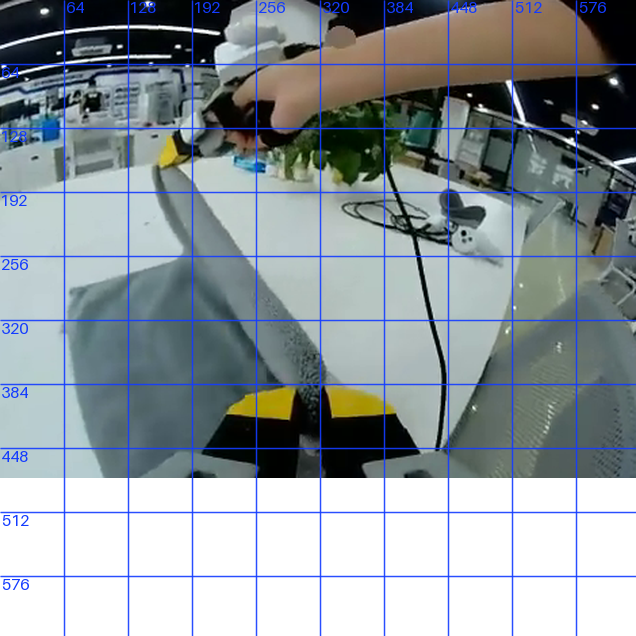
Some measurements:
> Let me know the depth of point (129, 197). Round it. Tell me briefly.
The camera is separated from point (129, 197) by 0.63 m.
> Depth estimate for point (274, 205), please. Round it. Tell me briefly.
Point (274, 205) has a depth from the camera of 0.70 m.
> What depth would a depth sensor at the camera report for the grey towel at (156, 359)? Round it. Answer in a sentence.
The grey towel at (156, 359) has a depth from the camera of 0.24 m.
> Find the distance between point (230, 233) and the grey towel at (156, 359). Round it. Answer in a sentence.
Between point (230, 233) and the grey towel at (156, 359), the distance is 0.31 m.
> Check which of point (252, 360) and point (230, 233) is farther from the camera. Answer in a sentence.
Of point (252, 360) and point (230, 233), the more distant from the viewpoint is point (230, 233).
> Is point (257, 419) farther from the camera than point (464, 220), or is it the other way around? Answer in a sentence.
Seen from the camera, of point (257, 419) and point (464, 220) the further one is point (464, 220).
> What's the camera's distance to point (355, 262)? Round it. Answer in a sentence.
From the look of it, point (355, 262) is 0.50 m from the camera.
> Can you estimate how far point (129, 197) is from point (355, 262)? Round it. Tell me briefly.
The distance separating point (355, 262) and point (129, 197) is roughly 0.59 m.
